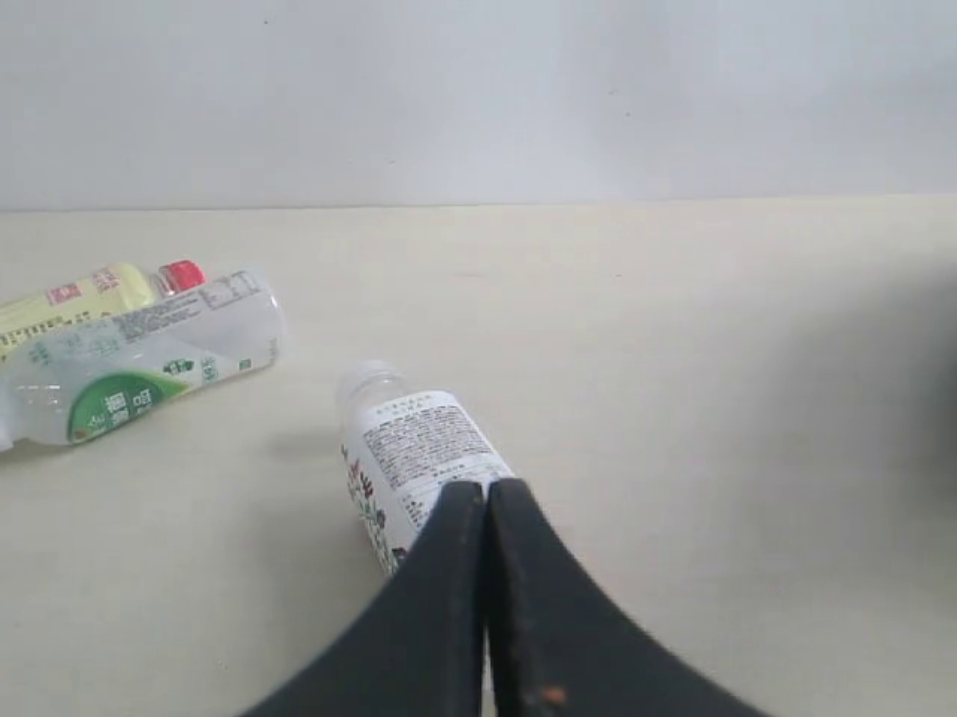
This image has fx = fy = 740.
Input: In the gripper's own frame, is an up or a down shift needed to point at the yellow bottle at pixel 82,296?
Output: down
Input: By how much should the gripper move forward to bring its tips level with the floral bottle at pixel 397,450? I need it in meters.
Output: 0.177 m
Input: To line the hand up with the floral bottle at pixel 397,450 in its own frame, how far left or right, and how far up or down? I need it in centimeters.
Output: left by 3.4 cm, down by 8.5 cm
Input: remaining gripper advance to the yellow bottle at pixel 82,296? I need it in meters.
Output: 0.334 m
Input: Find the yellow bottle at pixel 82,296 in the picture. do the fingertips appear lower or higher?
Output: lower
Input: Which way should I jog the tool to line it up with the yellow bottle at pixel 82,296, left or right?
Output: left
